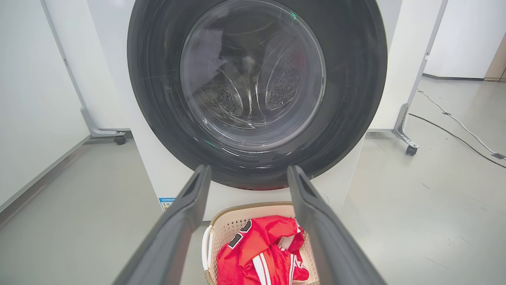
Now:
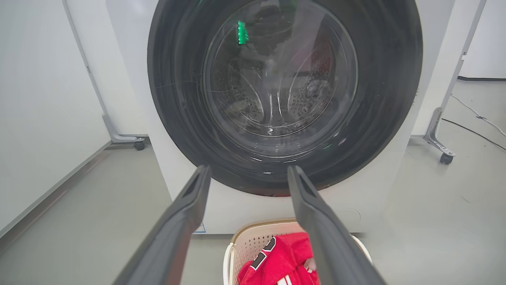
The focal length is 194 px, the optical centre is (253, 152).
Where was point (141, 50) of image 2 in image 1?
[122, 45]
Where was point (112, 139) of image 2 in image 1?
[91, 133]
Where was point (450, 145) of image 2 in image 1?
[415, 138]
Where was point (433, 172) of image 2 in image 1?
[399, 163]
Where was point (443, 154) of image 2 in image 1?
[409, 146]
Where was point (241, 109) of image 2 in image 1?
[221, 103]
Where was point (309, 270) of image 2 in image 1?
[282, 249]
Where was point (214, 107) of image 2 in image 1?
[195, 101]
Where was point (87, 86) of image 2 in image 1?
[63, 78]
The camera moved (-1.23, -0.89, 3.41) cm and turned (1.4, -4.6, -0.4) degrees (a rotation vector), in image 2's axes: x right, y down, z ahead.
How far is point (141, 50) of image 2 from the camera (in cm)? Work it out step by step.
Match in image 1: (122, 45)
Lens distortion: small
Corrected for the turn = (122, 45) rotated by (-1.4, 4.6, 0.4) degrees = (146, 55)
Parallax in x = 146 − 141 = 5 px, too small to triangulate
Depth by eye ≈ 34.6 cm
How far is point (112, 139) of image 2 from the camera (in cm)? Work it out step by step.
Match in image 1: (91, 133)
Lens distortion: too large to triangulate
Depth by eye ≈ 105.2 cm
